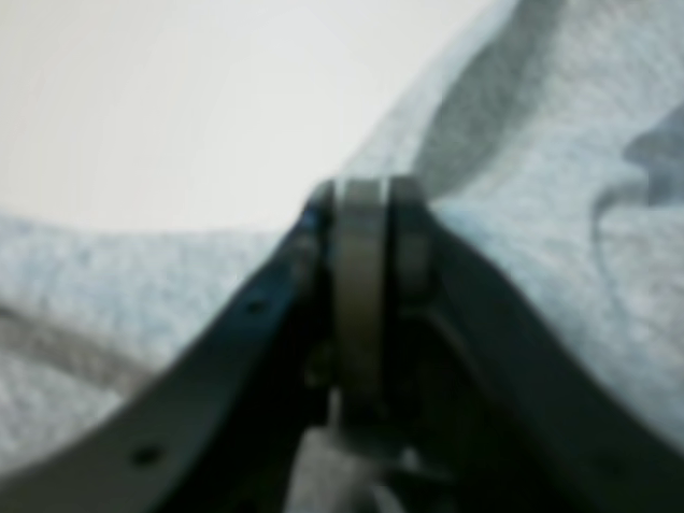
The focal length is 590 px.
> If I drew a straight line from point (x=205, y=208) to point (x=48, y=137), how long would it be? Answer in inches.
2.0 inches
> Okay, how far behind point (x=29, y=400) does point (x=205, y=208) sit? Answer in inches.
1.3 inches
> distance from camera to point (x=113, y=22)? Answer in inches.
7.3 inches
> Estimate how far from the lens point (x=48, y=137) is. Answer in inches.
6.7 inches
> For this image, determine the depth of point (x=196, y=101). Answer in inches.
6.9 inches
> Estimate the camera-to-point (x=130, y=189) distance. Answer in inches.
6.5 inches
